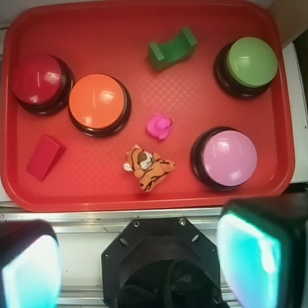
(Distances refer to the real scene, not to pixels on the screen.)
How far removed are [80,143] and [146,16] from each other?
0.218 metres

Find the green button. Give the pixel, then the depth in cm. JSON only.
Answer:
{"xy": [250, 63], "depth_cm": 28.7}

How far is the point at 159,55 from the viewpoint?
28.4cm

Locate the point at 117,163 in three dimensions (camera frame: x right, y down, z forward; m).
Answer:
(-0.051, 0.013, 0.295)

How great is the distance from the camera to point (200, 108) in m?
0.311

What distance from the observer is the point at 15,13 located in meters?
0.298

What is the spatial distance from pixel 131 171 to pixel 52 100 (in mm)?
145

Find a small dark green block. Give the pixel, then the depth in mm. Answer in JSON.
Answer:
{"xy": [172, 49], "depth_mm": 302}

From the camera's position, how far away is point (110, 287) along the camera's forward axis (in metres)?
0.249

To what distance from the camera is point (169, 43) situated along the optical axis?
30.3 centimetres

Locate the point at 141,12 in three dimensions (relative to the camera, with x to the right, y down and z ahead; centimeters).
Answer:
(-1.8, -21.7, 31.6)

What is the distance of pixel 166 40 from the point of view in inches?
12.48

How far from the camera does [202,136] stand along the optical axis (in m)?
0.295

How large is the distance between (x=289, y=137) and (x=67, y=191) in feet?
1.065

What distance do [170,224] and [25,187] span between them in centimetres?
20.6

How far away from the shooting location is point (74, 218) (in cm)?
28.1
